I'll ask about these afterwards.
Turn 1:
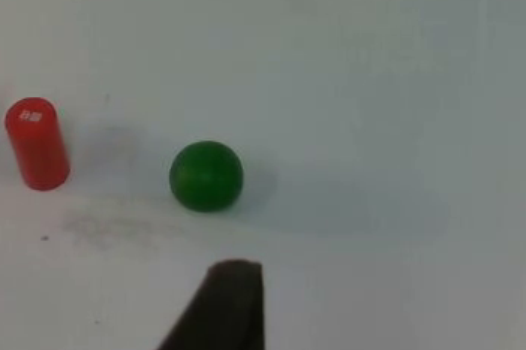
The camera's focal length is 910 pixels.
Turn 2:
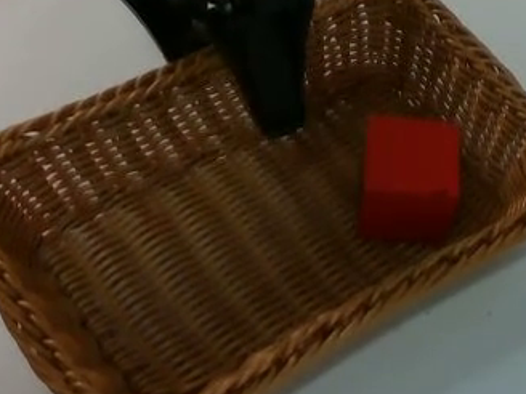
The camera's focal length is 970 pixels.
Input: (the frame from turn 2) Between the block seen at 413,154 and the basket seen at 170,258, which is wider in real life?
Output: The basket
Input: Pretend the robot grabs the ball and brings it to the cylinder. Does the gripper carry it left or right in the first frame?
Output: Left
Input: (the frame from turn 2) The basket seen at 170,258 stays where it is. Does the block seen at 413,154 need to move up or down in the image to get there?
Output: Down
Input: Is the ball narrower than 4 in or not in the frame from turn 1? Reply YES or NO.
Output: YES
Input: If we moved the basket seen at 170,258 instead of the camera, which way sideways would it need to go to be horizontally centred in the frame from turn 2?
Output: Right
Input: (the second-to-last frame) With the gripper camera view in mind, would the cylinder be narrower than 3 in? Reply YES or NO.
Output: YES
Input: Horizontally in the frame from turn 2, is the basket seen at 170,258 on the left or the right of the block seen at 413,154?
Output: Left
